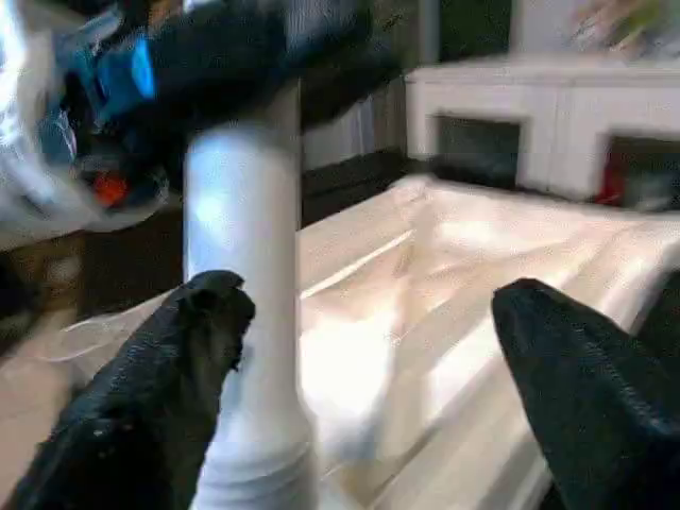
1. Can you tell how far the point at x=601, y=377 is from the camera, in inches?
2.6 in
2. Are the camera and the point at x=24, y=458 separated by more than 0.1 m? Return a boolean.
true
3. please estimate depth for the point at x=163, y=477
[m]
0.063 m
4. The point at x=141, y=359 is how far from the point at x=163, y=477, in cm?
1.8 cm
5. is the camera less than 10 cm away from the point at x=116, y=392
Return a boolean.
true
